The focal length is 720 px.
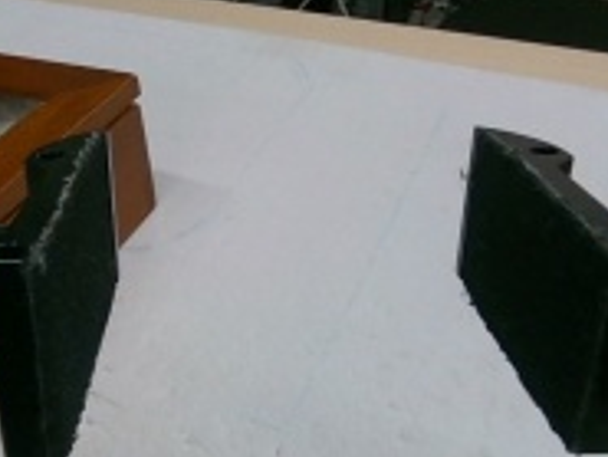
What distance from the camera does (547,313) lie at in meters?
0.090

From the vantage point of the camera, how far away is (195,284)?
271 mm

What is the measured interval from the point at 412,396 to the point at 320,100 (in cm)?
18.8

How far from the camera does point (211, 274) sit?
0.275 metres

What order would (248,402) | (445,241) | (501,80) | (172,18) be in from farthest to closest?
(172,18)
(501,80)
(445,241)
(248,402)

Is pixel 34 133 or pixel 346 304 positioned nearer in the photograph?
pixel 34 133

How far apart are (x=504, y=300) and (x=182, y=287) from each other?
18.3cm

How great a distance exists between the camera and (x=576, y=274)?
0.276 ft

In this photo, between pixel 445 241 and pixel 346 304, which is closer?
pixel 346 304

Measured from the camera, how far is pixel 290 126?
1.168 feet

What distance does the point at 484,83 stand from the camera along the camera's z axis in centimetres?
38.5

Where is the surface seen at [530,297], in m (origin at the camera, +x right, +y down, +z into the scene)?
(0.029, 0.009, 0.094)

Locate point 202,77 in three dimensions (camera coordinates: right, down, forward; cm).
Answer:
(-5.8, -8.5, 39.6)

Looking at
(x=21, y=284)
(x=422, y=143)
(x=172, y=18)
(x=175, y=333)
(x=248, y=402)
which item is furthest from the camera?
(x=172, y=18)

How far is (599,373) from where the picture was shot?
0.082 meters

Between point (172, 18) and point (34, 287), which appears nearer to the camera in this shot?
point (34, 287)

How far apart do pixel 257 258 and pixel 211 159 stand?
2.91 inches

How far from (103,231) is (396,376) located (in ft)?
0.520

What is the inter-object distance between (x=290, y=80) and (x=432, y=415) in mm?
221

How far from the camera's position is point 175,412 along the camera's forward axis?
0.225 meters

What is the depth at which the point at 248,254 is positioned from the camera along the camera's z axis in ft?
0.931

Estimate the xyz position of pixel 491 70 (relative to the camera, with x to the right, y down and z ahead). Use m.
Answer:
(0.100, -0.085, 0.396)

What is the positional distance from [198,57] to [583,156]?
21.4 centimetres
